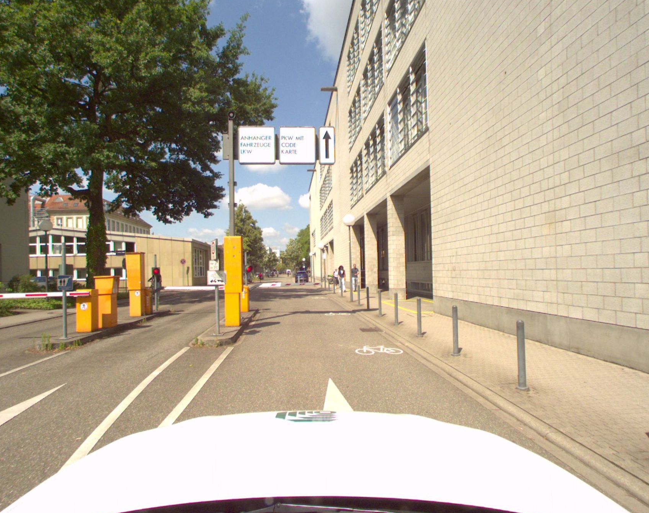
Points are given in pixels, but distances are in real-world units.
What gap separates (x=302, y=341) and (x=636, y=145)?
6.14 metres

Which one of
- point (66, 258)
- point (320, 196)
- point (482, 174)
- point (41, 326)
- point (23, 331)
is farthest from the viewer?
point (320, 196)

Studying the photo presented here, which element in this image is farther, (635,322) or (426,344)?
(426,344)

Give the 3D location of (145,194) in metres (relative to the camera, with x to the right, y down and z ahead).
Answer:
(-11.79, -4.00, 23.83)

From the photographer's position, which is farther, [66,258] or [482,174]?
[66,258]

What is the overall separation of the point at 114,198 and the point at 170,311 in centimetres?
1329

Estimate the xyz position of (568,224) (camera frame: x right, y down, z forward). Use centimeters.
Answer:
(402, -51, 648)

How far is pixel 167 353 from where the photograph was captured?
21.8ft

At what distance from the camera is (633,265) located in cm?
532

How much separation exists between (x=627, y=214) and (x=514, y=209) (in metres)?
2.61

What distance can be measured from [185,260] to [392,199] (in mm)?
25663

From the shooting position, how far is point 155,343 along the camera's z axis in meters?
7.61

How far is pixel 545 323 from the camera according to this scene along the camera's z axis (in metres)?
7.05

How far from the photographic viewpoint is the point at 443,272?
37.8 ft

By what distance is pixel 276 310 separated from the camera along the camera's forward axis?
1422 cm

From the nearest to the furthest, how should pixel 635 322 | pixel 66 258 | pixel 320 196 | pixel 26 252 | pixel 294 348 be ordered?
pixel 635 322 → pixel 294 348 → pixel 26 252 → pixel 66 258 → pixel 320 196

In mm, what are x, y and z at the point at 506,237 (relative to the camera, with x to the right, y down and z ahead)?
(3846, -375, 8240)

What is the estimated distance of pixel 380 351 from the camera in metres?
6.97

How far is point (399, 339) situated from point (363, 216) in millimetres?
16240

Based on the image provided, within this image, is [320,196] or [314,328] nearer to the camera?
[314,328]

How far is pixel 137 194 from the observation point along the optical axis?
23880 mm

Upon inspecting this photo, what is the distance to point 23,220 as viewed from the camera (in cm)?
2323

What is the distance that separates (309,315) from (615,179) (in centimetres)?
879
